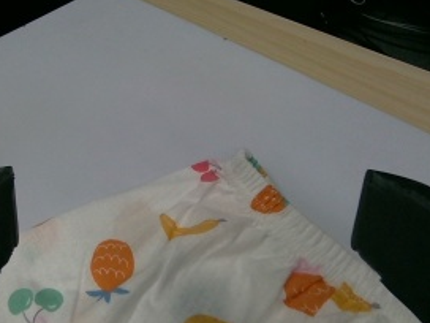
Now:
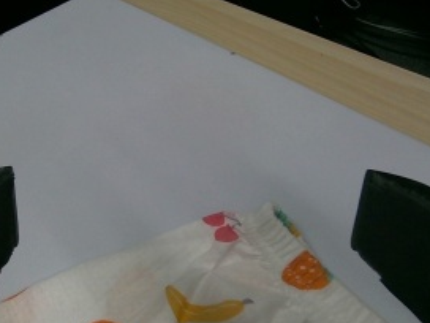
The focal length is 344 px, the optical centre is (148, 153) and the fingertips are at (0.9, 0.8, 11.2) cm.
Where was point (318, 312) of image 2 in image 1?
[276, 228]
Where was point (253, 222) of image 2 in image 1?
[230, 165]
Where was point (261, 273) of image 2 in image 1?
[235, 203]
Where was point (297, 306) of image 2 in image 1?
[261, 225]
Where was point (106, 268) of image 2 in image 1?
[114, 203]
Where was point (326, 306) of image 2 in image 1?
[282, 223]
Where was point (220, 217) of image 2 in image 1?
[206, 165]
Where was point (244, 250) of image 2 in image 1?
[223, 188]
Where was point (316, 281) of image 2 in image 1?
[276, 206]
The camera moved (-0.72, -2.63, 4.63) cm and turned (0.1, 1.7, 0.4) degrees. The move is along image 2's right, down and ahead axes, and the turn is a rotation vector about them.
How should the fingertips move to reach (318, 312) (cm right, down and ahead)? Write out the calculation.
Same point in image 1: (276, 228)
Lens distortion: small
Without the rotation = (276, 228) rotated by (-0.1, -1.7, -0.4) degrees = (265, 227)
Shift in y = 227 − 312 = -85 px
Pixels from centre = 227 − 153 = 74 px
Depth = (focal length × move down − pixels from centre × move ahead) ÷ shift = (344 × (-2.63) − 74 × 4.63) ÷ (-85) = (-904.72 − 342.62) ÷ (-85) = -1247.34 ÷ (-85) = 14.7 cm
Right of the camera = (x − centre x) × depth ÷ focal length = (318 − 148) × 14.7 ÷ 344 = 7.3 cm
Down from the camera = (y − centre y) × depth ÷ focal length = (312 − 153) × 14.7 ÷ 344 = 6.8 cm
From the fingertips = (right, down, depth) − fingertips = (7.3, 6.8, 14.7) − (0.9, 0.8, 11.2) = (6.4, 6.0, 3.5) cm
Is that point where the fingertips would close? no
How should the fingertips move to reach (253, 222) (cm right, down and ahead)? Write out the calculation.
Same point in image 1: (230, 165)
Lens distortion: small
Without the rotation = (230, 165) rotated by (-0.1, -1.7, -0.4) degrees = (219, 165)
Shift in y = 165 − 222 = -57 px
Pixels from centre = 165 − 153 = 12 px
Depth = (focal length × move down − pixels from centre × move ahead) ÷ shift = (344 × (-2.63) − 12 × 4.63) ÷ (-57) = (-904.72 − 55.56) ÷ (-57) = -960.28 ÷ (-57) = 16.8 cm
Right of the camera = (x − centre x) × depth ÷ focal length = (253 − 148) × 16.8 ÷ 344 = 5.1 cm
Down from the camera = (y − centre y) × depth ÷ focal length = (222 − 153) × 16.8 ÷ 344 = 3.4 cm
From the fingertips = (right, down, depth) − fingertips = (5.1, 3.4, 16.8) − (0.9, 0.8, 11.2) = (4.2, 2.6, 5.6) cm
Is that point where the fingertips would close? no
